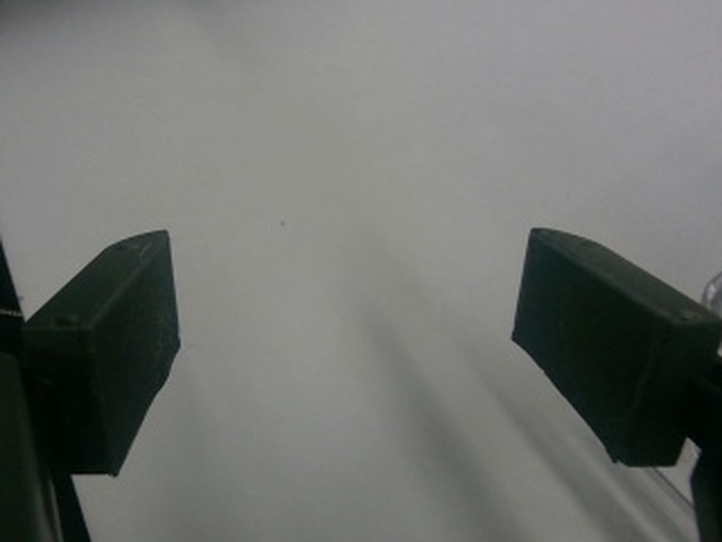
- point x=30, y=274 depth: 20.4 centimetres
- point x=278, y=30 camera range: 26.1 centimetres
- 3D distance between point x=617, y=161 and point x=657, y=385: 14.5 centimetres
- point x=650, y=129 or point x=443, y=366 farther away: point x=650, y=129
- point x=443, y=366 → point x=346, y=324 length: 3.7 centimetres
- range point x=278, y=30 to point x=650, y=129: 18.4 centimetres
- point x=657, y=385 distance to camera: 7.6 centimetres
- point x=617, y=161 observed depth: 19.7 centimetres
